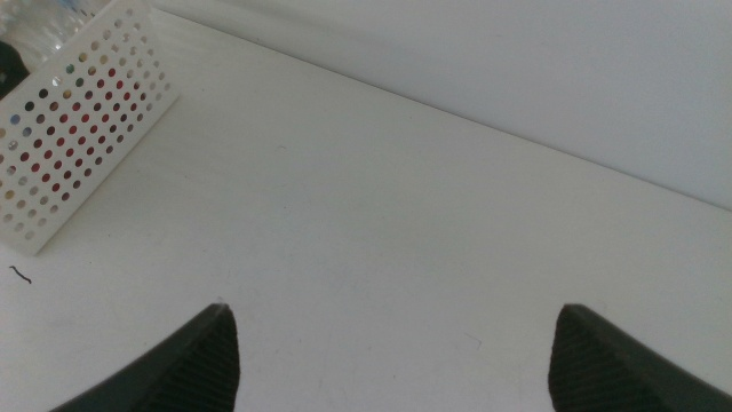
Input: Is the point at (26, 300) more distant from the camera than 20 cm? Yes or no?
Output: yes
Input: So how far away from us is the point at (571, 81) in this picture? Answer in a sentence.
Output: From the viewpoint of this photo, the point at (571, 81) is 45.1 cm away.
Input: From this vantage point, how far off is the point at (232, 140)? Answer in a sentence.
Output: The distance from the camera to the point at (232, 140) comes out to 54.6 cm.
